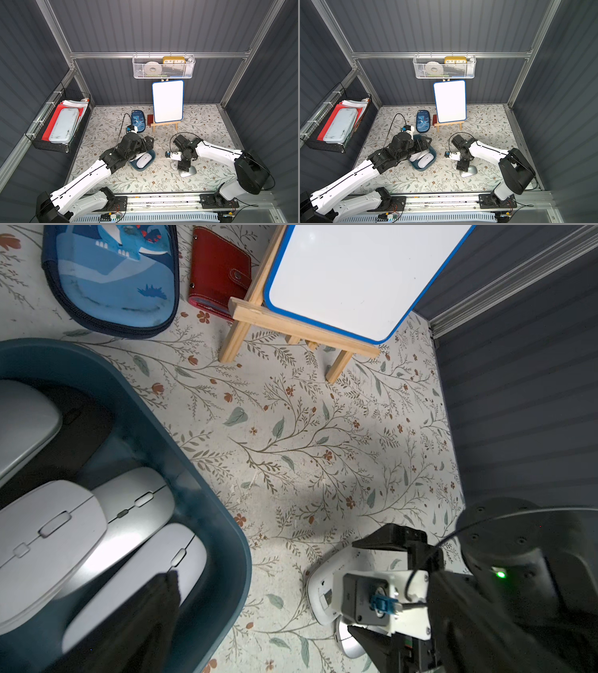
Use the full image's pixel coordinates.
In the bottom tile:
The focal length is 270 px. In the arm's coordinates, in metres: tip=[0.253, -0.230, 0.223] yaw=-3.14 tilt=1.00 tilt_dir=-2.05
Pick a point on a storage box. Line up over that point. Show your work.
Storage box: at (207, 492)
Where the gripper would land: (177, 562)
Offset right in the image ~ 0.007 m
Offset up in the image ~ 0.051 m
Image right, in the arm's axes = (cos(yaw), sin(yaw)) = (cos(-3.14), sin(-3.14)) = (-1.000, -0.002)
Image up, in the arm's axes = (-sin(yaw), cos(yaw)) = (0.002, -1.000)
Move = offset right * image right + offset up * image up = 0.007 * (-1.000, -0.002) + 0.051 * (0.002, -1.000) = (-0.007, -0.051) m
Target = tip + move = (0.253, -0.230) + (-0.007, -0.051) = (0.246, -0.281) m
Length of the move = sqrt((-0.007)**2 + (-0.051)**2) = 0.051 m
Lined up before moving (within 0.02 m)? 0.051 >= 0.02, so no
